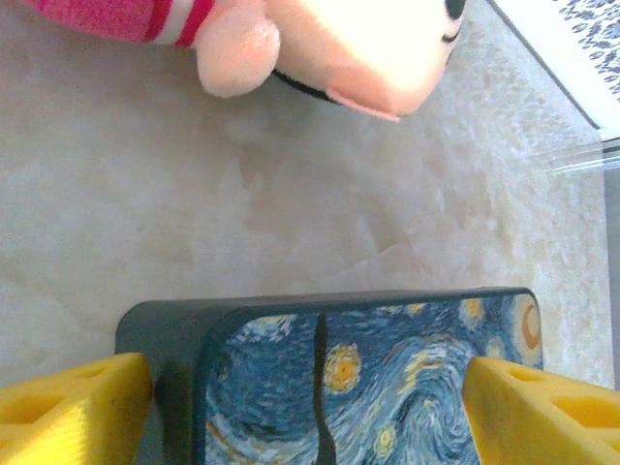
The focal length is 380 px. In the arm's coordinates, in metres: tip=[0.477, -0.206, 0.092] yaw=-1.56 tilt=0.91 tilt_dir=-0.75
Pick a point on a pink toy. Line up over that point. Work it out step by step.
Pink toy: pixel (366, 55)
Going straight down, the gripper lands at: (306, 374)
Error right in the image: about 0.033 m
Error up in the image: about 0.104 m
Image right, in the arm's axes = (cos(yaw), sin(yaw)) = (cos(-1.56), sin(-1.56)) = (0.011, -1.000)
Image up, in the arm's axes = (-sin(yaw), cos(yaw)) = (1.000, 0.011)
Move = error right * image right + error up * image up = 0.033 * (0.011, -1.000) + 0.104 * (1.000, 0.011) = (0.104, -0.032) m
New position = tip + move = (0.477, -0.206) + (0.104, -0.032) = (0.581, -0.238) m
Length of the move = sqrt(0.104^2 + (-0.032)^2) = 0.109 m
Lined up already (within 0.02 m)? 0.109 >= 0.02, so no
